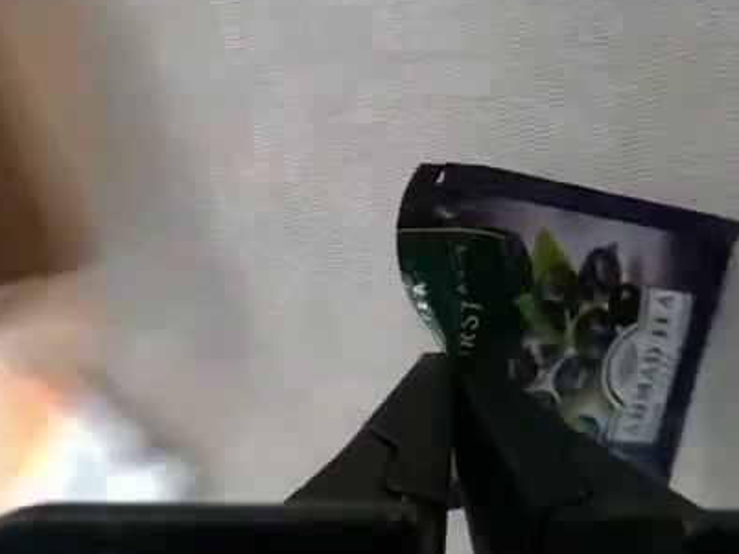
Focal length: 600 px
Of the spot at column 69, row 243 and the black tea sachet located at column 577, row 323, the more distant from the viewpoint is the spot at column 69, row 243.
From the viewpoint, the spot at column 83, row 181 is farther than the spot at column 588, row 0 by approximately 6.8 centimeters.
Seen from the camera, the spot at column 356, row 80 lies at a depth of 14.7 centimeters.
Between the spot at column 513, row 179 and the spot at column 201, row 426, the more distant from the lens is the spot at column 201, row 426.
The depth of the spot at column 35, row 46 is 18.8 centimeters.
